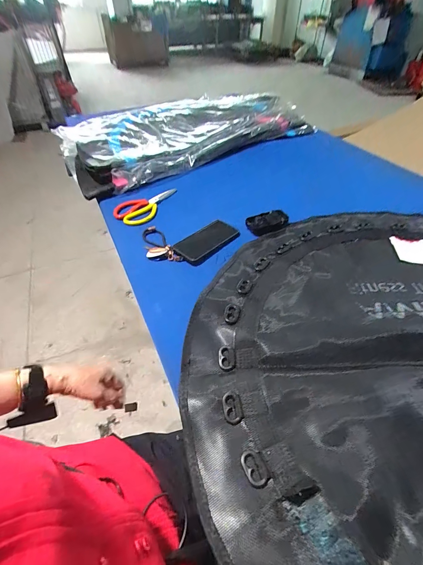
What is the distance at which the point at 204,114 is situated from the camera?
1269 millimetres

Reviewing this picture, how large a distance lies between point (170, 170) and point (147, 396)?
89.4 cm

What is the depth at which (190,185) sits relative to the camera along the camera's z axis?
0.918 metres

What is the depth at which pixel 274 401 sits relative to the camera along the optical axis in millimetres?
397

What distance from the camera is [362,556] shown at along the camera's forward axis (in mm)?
285

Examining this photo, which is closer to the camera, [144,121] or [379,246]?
[379,246]

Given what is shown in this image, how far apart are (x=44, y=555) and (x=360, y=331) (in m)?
0.487

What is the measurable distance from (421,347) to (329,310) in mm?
151

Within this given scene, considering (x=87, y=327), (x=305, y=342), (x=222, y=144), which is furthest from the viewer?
(x=87, y=327)

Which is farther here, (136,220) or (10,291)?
(10,291)

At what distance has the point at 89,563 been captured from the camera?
0.193 metres

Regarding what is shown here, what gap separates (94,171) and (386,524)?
96.0 centimetres

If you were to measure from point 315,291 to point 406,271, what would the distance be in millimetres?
222

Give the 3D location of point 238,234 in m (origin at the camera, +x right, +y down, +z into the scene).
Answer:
(0.067, -0.120, 0.682)

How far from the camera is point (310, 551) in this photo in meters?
0.293

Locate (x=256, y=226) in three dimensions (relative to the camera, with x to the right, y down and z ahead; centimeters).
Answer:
(11.5, -14.2, 69.8)

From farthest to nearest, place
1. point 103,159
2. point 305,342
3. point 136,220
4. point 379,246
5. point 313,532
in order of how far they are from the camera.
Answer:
point 103,159
point 136,220
point 379,246
point 305,342
point 313,532

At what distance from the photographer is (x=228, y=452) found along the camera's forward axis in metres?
0.360

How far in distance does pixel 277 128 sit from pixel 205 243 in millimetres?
812

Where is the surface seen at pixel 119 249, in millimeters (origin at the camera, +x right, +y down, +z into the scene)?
(-227, -81, 673)

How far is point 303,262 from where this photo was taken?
61.3 centimetres

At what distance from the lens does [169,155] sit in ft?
3.143

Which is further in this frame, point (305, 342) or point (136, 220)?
point (136, 220)
